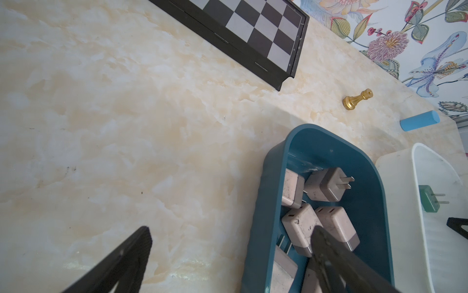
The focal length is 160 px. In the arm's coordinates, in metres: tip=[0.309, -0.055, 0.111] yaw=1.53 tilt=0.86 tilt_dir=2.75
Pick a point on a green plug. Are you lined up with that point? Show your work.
Green plug: pixel (426, 192)
Going straight down, the gripper lands at: (198, 219)
Error right in the image ≈ 0.434 m
Error up in the image ≈ 0.033 m
Image right, in the arm's axes = (cos(yaw), sin(yaw)) = (cos(1.53), sin(1.53)) = (0.041, 0.999)
Image up, in the arm's axes = (-sin(yaw), cos(yaw)) = (-0.999, 0.041)
Move = error right × image right + error up × image up = 0.434 × (0.041, 0.999) + 0.033 × (-0.999, 0.041) = (-0.015, 0.435) m
Goal = tip + move = (0.309, -0.055) + (-0.015, 0.435) = (0.294, 0.380) m
Length of the move = √((-0.015)² + 0.435²) = 0.435 m
Lined up (within 0.02 m)? 0.435 ≥ 0.02, so no
